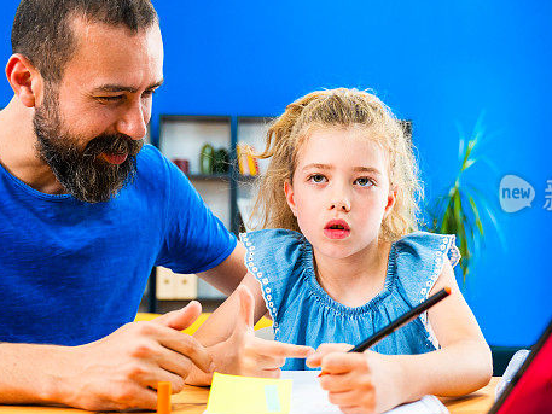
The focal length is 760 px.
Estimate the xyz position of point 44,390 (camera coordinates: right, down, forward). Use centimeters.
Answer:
(-31, 24, 102)

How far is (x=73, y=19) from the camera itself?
1422 mm

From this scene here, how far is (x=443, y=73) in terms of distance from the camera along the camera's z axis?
194 inches

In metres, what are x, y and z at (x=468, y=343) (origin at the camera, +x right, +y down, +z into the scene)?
(0.30, 0.21, 1.19)

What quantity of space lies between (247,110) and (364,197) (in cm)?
336

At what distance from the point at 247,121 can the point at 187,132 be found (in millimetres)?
364

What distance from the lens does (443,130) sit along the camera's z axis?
4903 mm

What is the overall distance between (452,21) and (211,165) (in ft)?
6.22

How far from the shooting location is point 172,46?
472 cm

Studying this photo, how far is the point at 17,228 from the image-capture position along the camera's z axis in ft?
4.97

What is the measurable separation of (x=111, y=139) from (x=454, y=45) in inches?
153

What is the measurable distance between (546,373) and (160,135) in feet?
13.0

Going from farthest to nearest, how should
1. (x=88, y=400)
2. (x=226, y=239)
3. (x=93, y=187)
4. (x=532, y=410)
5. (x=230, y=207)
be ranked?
(x=230, y=207) → (x=226, y=239) → (x=93, y=187) → (x=88, y=400) → (x=532, y=410)

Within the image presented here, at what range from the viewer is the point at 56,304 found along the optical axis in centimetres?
157

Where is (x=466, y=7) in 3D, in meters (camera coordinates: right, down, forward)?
(1.26, -1.31, 4.96)

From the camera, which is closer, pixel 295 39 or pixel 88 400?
pixel 88 400

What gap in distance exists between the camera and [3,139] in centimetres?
158

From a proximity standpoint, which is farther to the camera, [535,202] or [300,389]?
[535,202]

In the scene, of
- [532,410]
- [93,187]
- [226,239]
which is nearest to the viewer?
[532,410]

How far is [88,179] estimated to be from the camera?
1506 millimetres

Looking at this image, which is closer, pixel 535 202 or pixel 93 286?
pixel 93 286

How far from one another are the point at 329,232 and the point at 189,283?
118 inches

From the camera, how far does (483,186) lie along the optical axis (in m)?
4.92
